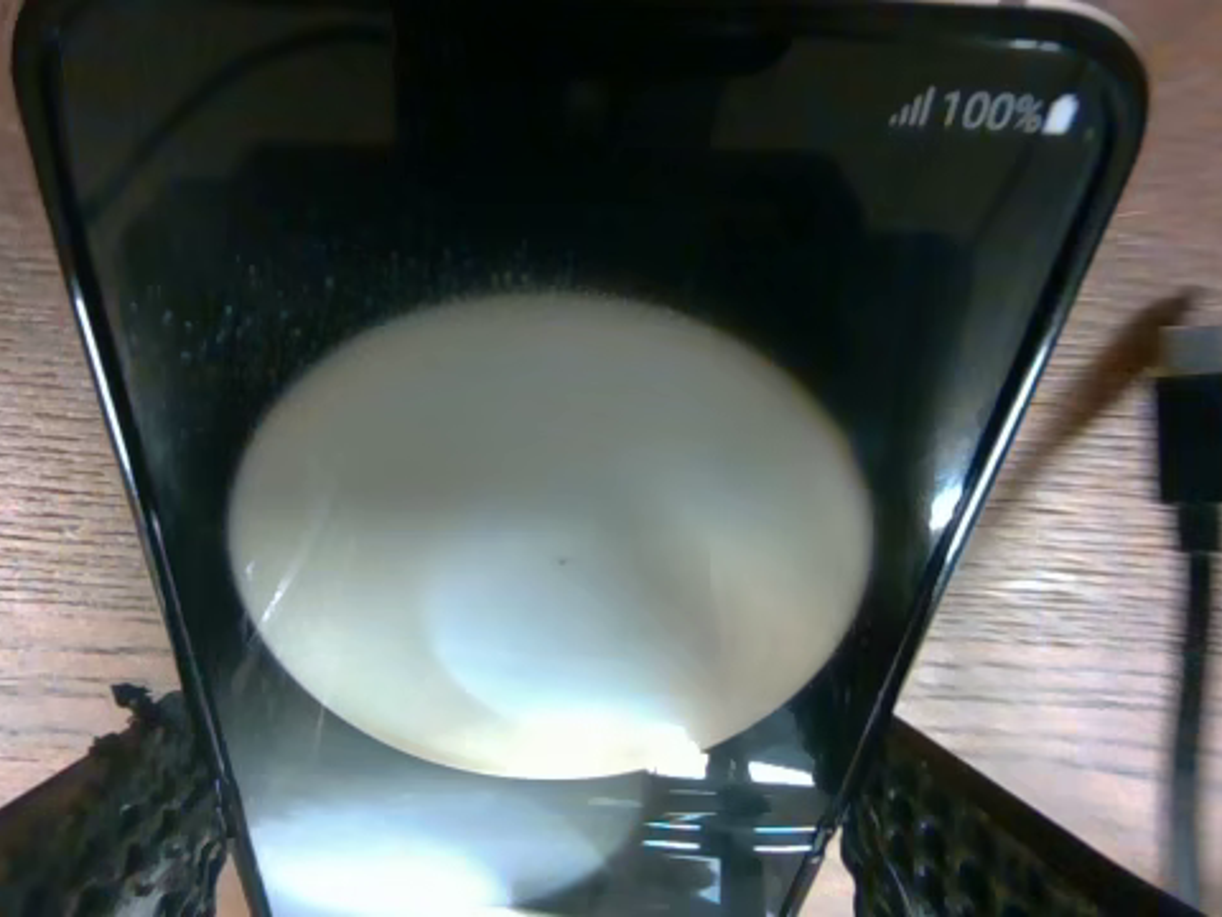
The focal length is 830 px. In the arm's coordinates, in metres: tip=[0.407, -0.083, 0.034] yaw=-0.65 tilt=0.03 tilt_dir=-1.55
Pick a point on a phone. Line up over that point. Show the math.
Phone: at (617, 266)
Spot straight below the gripper: (540, 752)
Offset right in the picture ≈ 0.006 m
Offset up in the picture ≈ 0.058 m
Picture right, in the arm's axes = (cos(yaw), sin(yaw)) = (cos(-0.65), sin(-0.65)) = (0.796, -0.605)
Picture up, in the arm's axes = (-sin(yaw), cos(yaw)) = (0.605, 0.796)
Move = offset right × picture right + offset up × picture up = 0.006 × (0.796, -0.605) + 0.058 × (0.605, 0.796) = (0.040, 0.043) m
New position = tip + move = (0.407, -0.083) + (0.040, 0.043) = (0.447, -0.040) m
Length of the move = √(0.040² + 0.043²) = 0.059 m
Lined up already (within 0.02 m)? 0.059 ≥ 0.02, so no
